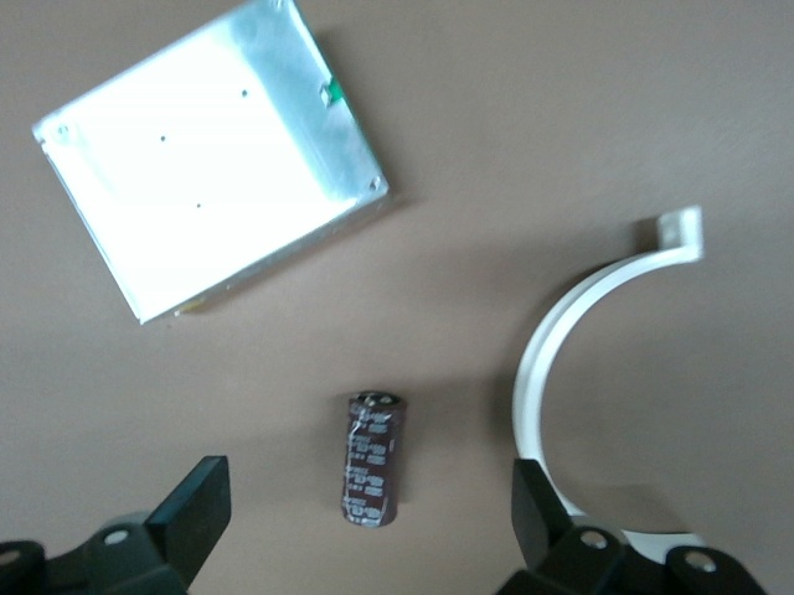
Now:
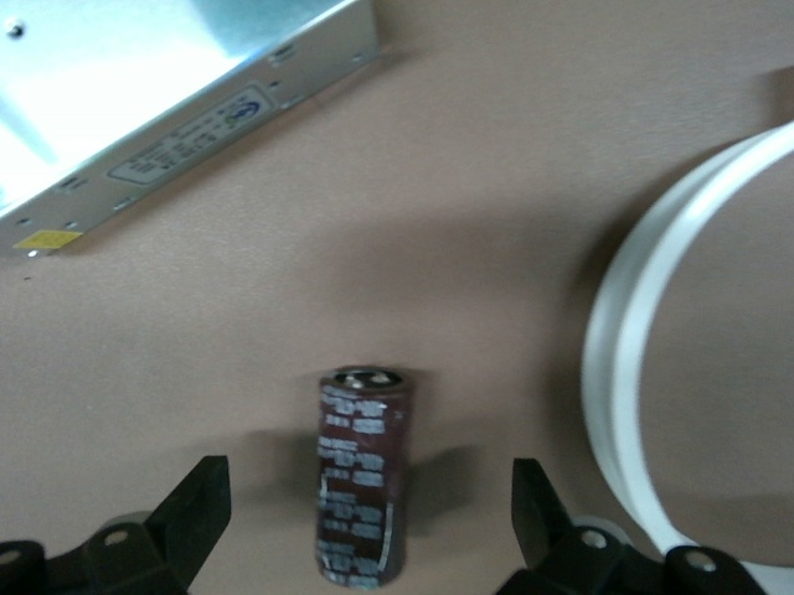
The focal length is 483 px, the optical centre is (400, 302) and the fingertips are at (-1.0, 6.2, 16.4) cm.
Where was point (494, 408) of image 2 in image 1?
[457, 413]
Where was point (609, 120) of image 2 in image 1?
[534, 244]
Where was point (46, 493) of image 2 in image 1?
[169, 463]
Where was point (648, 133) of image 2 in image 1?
[560, 252]
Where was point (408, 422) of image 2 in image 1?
[402, 425]
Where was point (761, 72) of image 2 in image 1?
[628, 220]
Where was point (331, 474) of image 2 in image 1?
[353, 456]
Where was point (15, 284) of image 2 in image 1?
[161, 330]
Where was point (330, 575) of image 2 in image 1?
[350, 518]
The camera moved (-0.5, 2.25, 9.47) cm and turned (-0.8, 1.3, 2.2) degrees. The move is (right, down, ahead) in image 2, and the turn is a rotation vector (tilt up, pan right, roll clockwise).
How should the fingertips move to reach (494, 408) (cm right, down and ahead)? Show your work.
Match in image 1: (457, 413)
Lens distortion: small
With the camera's turn undone = (457, 413) rotated by (0.8, -1.3, -2.2) degrees = (450, 404)
Shift in x = 450 - 494 = -44 px
Pixels from centre = 450 - 400 = 50 px
Depth = (focal length * move right - pixels from centre * move ahead) / shift = (483 * (-0.5) - 50 * 9.47) / (-44) = (-241.5 - 473.5) / (-44) = -715 / (-44) = 16.2 cm
Right of the camera = (x - centre x) * depth / focal length = (494 - 400) * 16.2 / 483 = 3.2 cm
Down from the camera = (y - centre y) * depth / focal length = (408 - 302) * 16.2 / 483 = 3.6 cm
Offset = (right, down, depth) - fingertips = (3.2, 3.6, 16.2) - (-1.0, 6.2, 16.4) = (4.2, -2.6, -0.2) cm
Is that point where the fingertips would close? no
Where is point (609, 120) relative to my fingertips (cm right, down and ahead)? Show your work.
Match in image 1: (534, 244)
Lens distortion: small
With the camera's turn undone = (534, 244) rotated by (0.8, -1.3, -2.2) degrees = (520, 233)
Shift in y = 233 - 120 = 113 px
Pixels from centre = 233 - 302 = -69 px
Depth = (focal length * move down - pixels from centre * move ahead) / shift = (483 * 2.25 - (-69) * 9.47) / 113 = (1086.75 - (-653.43)) / 113 = 1740.18 / 113 = 15.4 cm
Right of the camera = (x - centre x) * depth / focal length = (609 - 400) * 15.4 / 483 = 6.7 cm
Down from the camera = (y - centre y) * depth / focal length = (120 - 302) * 15.4 / 483 = -5.8 cm
Offset = (right, down, depth) - fingertips = (6.7, -5.8, 15.4) - (-1.0, 6.2, 16.4) = (7.7, -12.0, -1.0) cm
Is that point where the fingertips would close? no
